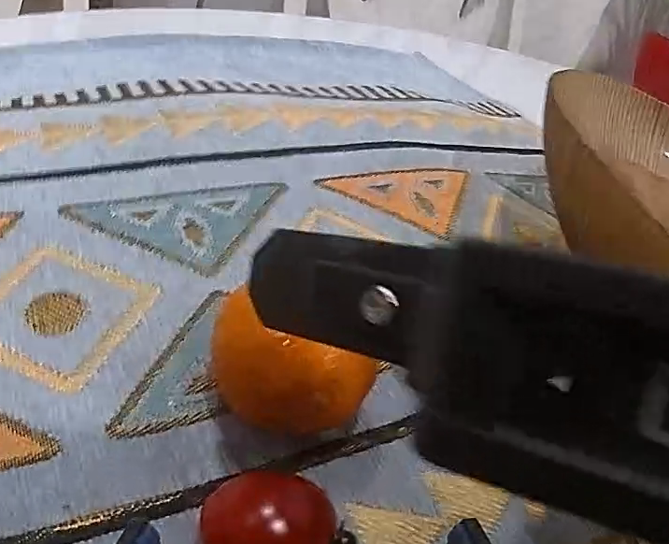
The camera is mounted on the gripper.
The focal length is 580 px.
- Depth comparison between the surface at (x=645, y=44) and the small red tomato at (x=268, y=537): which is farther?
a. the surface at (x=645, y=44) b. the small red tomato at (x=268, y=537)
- a. the surface at (x=645, y=44)
